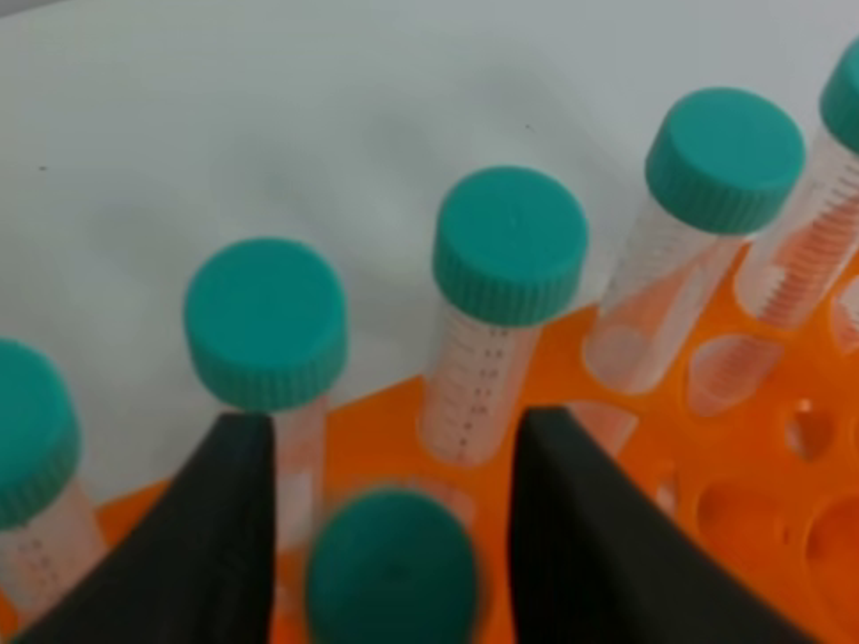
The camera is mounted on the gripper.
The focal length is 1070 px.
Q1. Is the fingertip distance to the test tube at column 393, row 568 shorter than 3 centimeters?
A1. Yes.

